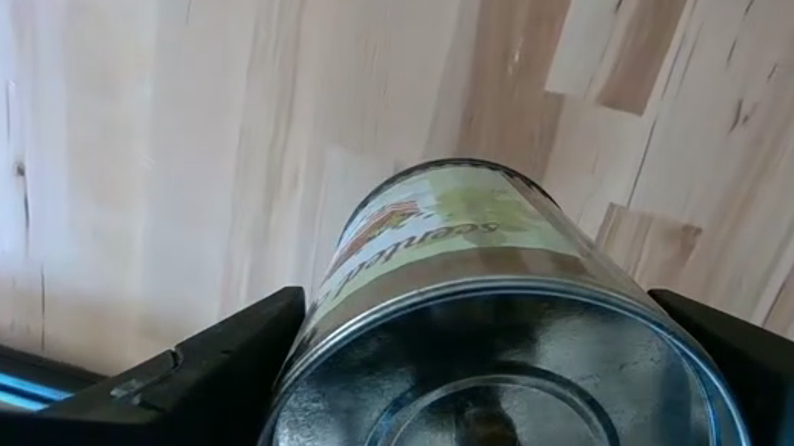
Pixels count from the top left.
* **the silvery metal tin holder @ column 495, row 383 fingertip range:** 33 millimetres
